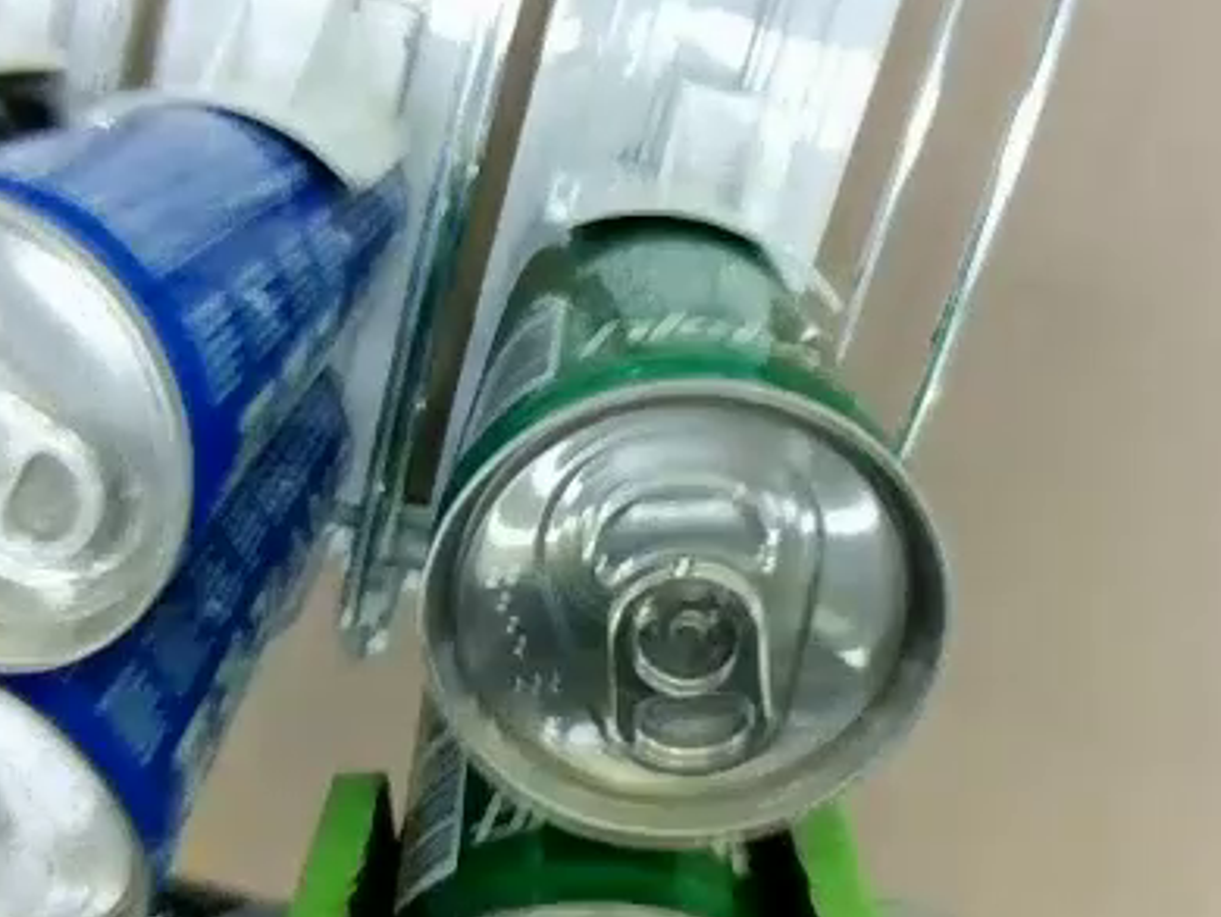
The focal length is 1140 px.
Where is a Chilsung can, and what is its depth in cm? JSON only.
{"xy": [687, 599], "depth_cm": 9.6}
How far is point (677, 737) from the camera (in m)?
0.10
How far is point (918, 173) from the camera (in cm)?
22.8
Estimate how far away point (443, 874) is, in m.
0.12
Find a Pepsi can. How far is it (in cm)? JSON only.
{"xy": [4, 815], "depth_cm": 11.8}
